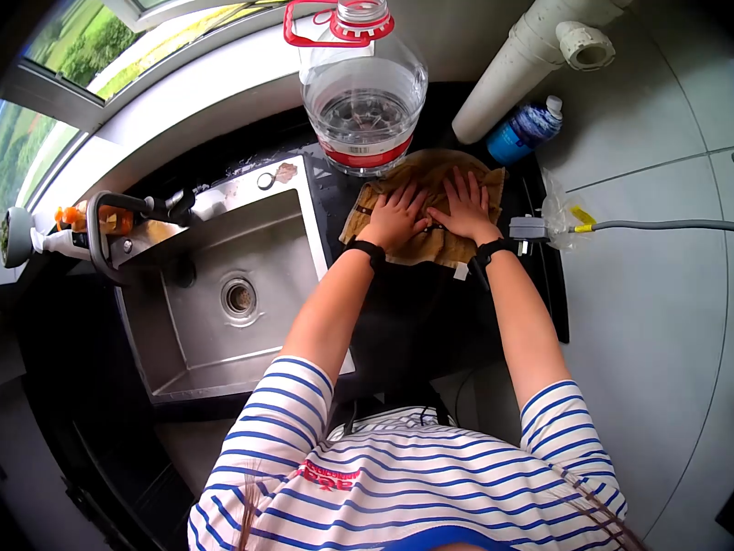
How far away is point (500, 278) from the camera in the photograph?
1.228ft

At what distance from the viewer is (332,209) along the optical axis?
53.4 centimetres

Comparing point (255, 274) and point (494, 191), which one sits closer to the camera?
point (494, 191)

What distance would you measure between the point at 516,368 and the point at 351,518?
25.6 cm

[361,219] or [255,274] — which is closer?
[361,219]

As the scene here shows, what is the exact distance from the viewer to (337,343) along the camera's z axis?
31.8 centimetres

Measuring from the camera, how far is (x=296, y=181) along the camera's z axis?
1.731ft

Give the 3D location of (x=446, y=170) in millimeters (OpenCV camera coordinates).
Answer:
(155, -211, 516)

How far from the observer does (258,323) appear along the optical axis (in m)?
0.732

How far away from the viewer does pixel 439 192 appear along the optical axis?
20.34 inches

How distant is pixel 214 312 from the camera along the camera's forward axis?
72.2 centimetres

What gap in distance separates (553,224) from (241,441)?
39.2 centimetres

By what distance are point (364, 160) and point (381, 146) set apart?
0.042m

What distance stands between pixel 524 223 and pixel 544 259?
0.263 metres

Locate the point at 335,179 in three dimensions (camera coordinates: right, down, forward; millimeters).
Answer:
(-62, -189, 532)

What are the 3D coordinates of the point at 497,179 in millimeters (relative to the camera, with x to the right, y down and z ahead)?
(260, -198, 506)

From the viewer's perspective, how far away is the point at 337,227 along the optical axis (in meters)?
0.535

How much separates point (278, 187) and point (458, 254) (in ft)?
1.254

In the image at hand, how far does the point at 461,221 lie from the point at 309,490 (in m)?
0.473

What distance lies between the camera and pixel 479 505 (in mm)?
154
